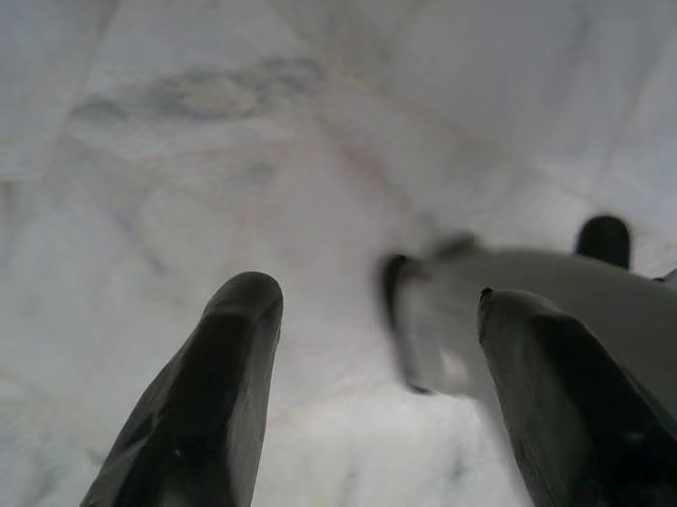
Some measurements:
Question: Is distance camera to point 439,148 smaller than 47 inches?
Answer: yes

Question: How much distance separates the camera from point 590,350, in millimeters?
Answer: 70 millimeters.

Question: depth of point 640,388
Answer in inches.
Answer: Somewhere near 2.6 inches.

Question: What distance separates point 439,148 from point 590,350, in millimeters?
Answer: The distance is about 565 millimeters.

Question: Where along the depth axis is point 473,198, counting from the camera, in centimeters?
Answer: 60.6 centimeters.

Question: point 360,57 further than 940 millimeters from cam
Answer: no

